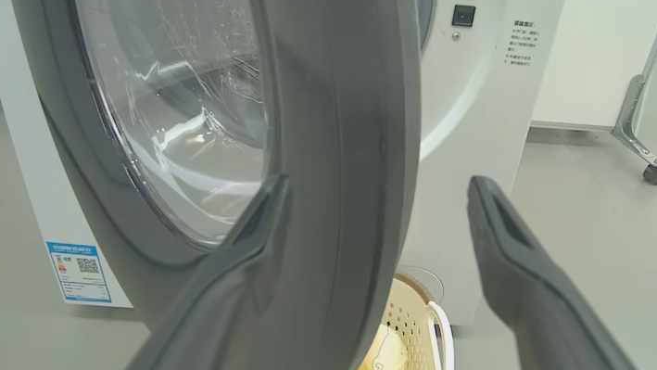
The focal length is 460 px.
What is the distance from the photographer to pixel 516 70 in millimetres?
457

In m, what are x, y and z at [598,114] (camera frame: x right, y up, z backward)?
(0.757, 0.192, -1.198)

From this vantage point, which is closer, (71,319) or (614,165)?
(71,319)

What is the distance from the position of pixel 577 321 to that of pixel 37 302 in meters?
0.818

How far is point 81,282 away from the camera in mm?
667

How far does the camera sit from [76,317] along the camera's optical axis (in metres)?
0.710

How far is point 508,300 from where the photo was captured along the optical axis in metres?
0.085

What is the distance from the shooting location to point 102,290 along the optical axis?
2.207 ft

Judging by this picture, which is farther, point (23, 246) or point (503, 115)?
point (23, 246)

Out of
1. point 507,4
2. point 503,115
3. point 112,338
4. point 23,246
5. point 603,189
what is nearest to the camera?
point 507,4

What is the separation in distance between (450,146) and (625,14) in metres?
0.897

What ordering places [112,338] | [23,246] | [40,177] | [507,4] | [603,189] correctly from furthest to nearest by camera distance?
[603,189]
[23,246]
[112,338]
[40,177]
[507,4]

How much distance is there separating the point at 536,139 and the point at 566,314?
135.1 centimetres

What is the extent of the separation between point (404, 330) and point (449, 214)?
156 mm

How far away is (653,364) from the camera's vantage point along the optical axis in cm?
66.5

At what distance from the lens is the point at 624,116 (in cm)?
119.7

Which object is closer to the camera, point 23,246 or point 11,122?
point 11,122

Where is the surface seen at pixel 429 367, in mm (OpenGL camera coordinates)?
(112, -199, -523)

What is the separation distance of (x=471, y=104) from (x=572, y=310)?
0.440 m

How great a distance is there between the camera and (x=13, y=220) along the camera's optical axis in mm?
885

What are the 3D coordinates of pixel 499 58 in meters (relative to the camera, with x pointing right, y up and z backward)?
(0.178, 0.131, -0.450)

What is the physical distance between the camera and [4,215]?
0.893m

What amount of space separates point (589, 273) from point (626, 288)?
2.56 inches
